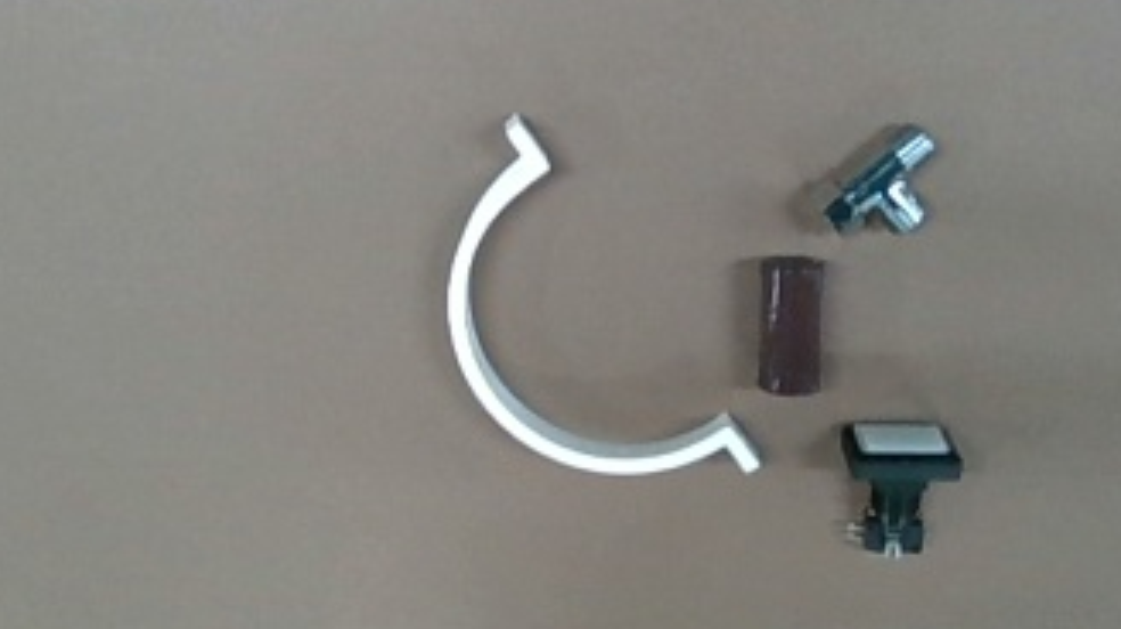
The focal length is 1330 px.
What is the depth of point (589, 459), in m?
0.627
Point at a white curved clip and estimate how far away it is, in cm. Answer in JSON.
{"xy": [719, 435], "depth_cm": 62.2}
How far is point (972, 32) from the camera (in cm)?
60.2
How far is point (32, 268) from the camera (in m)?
0.646
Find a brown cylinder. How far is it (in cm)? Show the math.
Position in the image: (787, 367)
Edge pixels: (791, 258), (791, 394)
Apparent span = 394 - 258 = 136 px
Real span ~ 6.3 cm
Distance = focal length * real span / apparent span = 1330 * 6.3 / 136 = 61.6 cm
